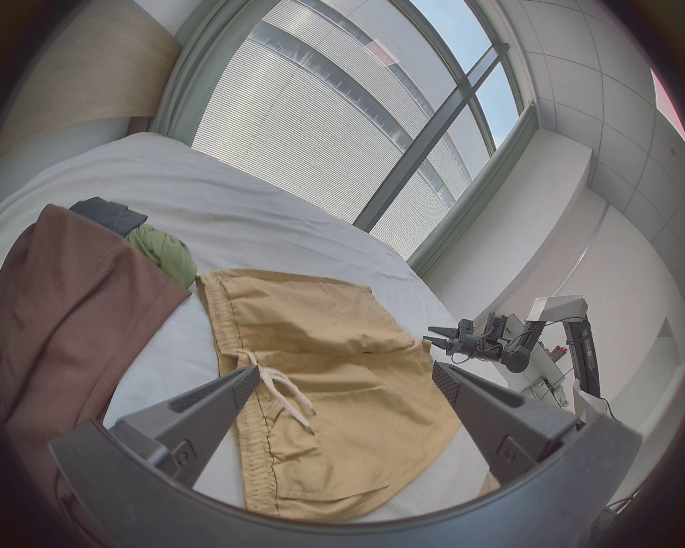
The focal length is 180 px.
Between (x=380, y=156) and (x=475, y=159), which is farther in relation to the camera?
(x=475, y=159)

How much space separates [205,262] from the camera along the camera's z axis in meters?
0.28

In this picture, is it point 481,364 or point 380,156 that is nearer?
point 481,364

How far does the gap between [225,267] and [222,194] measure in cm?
34.7

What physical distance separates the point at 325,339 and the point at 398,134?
1.57 meters

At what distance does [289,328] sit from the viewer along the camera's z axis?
235 mm

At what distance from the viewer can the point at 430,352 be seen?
508 mm

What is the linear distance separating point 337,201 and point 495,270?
1.72 meters

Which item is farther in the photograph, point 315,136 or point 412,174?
point 412,174

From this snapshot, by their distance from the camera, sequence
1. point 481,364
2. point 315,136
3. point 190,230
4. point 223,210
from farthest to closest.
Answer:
point 315,136
point 481,364
point 223,210
point 190,230

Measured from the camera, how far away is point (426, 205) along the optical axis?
64.08 inches

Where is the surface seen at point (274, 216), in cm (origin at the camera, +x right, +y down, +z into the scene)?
(-23.8, -20.6, 61.3)

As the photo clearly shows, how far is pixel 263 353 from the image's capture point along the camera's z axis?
209 millimetres

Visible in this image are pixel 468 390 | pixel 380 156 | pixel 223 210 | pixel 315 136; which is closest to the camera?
pixel 468 390

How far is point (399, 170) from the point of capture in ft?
4.42

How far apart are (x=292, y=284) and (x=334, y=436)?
0.934ft

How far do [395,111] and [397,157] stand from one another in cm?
36.6

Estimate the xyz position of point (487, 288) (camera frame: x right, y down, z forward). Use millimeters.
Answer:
(1508, 146, 1615)

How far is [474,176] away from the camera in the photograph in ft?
5.29

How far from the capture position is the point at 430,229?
6.091 ft

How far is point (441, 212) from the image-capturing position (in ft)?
5.77

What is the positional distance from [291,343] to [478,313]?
6.767 feet

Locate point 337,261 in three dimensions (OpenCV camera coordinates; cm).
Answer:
(-1.7, -4.4, 63.2)
